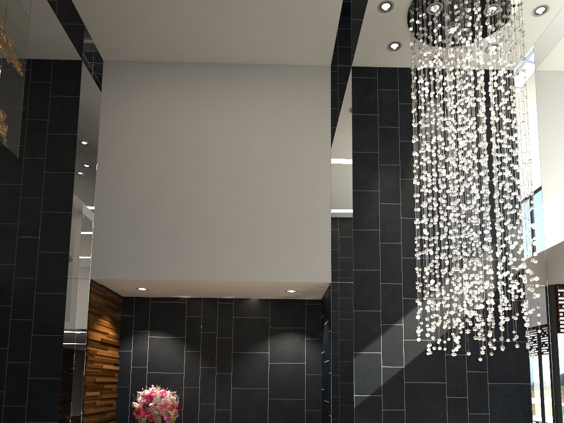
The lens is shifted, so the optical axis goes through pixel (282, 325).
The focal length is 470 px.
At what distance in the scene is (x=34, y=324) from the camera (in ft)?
20.4

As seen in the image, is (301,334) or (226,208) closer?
(226,208)

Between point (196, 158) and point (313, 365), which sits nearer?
point (196, 158)

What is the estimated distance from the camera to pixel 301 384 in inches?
295

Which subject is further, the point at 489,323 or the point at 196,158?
the point at 196,158

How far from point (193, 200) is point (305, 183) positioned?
1.56m

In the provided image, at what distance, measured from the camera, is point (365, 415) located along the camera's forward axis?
6161 mm

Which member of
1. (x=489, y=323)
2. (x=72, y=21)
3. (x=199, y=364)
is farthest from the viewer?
(x=199, y=364)

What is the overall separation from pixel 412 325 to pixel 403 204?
5.50 ft

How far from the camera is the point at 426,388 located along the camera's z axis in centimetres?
622

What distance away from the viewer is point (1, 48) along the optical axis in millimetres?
4965

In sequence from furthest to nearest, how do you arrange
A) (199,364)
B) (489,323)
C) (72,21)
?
(199,364) → (72,21) → (489,323)

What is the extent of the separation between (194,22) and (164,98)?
1072mm

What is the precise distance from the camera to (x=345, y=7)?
5713 millimetres

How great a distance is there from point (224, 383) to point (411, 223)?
3648mm

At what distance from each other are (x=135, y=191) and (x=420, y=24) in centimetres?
416

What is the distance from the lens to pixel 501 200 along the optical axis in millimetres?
5022

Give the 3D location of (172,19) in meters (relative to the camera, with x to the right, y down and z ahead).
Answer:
(-1.37, -3.82, 5.92)

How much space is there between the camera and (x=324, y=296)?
7.22 metres

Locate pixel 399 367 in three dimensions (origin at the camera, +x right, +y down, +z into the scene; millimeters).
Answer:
(1547, 546, 6249)

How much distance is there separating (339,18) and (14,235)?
504 centimetres

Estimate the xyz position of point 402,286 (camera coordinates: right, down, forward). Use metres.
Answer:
(1.62, -0.53, 6.38)

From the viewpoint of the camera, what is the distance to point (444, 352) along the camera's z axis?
20.6 ft
